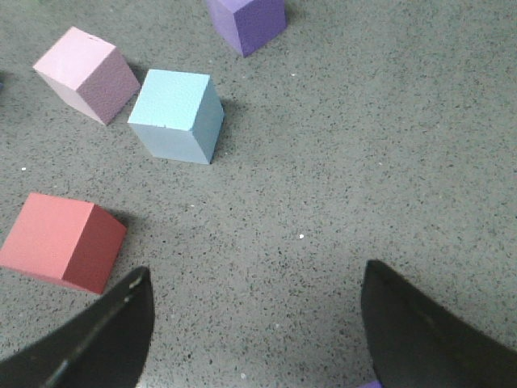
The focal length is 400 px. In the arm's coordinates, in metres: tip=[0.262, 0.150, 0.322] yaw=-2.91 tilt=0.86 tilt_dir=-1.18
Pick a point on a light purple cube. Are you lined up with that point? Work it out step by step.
Light purple cube: pixel (248, 23)
Going straight down, the gripper lands at: (317, 355)
Gap right in the picture: about -0.042 m
Gap up in the picture: about 0.307 m
Picture right, in the arm's axes = (cos(yaw), sin(yaw)) = (cos(-2.91), sin(-2.91)) = (-0.973, -0.230)
Picture up, in the arm's axes = (-sin(yaw), cos(yaw)) = (0.230, -0.973)
Move = gap right * picture right + gap up * picture up = -0.042 * (-0.973, -0.230) + 0.307 * (0.230, -0.973) = (0.111, -0.289) m
New position = tip + move = (0.262, 0.150) + (0.111, -0.289) = (0.373, -0.139) m
Distance to move = sqrt(0.111^2 + (-0.289)^2) = 0.310 m
Lined up (within 0.02 m)? 0.310 >= 0.02, so no
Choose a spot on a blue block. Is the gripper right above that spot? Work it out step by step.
Blue block: pixel (176, 116)
Going straight down, the gripper lands at: (317, 355)
Gap right in the picture: about -0.099 m
Gap up in the picture: about 0.184 m
Picture right, in the arm's axes = (cos(yaw), sin(yaw)) = (cos(-2.91), sin(-2.91)) = (-0.973, -0.230)
Picture up, in the arm's axes = (-sin(yaw), cos(yaw)) = (0.230, -0.973)
Move = gap right * picture right + gap up * picture up = -0.099 * (-0.973, -0.230) + 0.184 * (0.230, -0.973) = (0.139, -0.156) m
New position = tip + move = (0.262, 0.150) + (0.139, -0.156) = (0.401, -0.006) m
Distance to move = sqrt(0.139^2 + (-0.156)^2) = 0.209 m
Lined up (within 0.02 m)? 0.209 >= 0.02, so no
